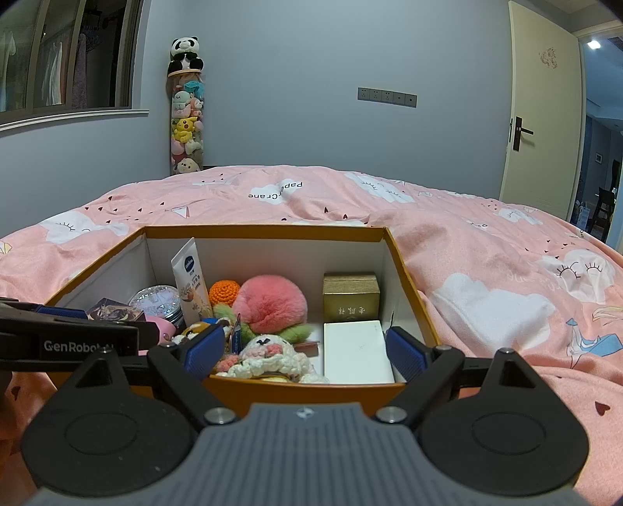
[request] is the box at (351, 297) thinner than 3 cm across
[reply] No
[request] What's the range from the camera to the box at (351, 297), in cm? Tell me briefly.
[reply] Seen from the camera, the box at (351, 297) lies at a depth of 29.9 cm.
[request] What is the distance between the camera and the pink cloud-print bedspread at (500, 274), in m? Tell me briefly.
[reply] The depth of the pink cloud-print bedspread at (500, 274) is 0.312 m.
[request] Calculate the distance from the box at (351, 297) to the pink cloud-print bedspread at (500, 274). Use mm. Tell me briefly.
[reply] distance from the box at (351, 297) to the pink cloud-print bedspread at (500, 274) is roughly 202 mm
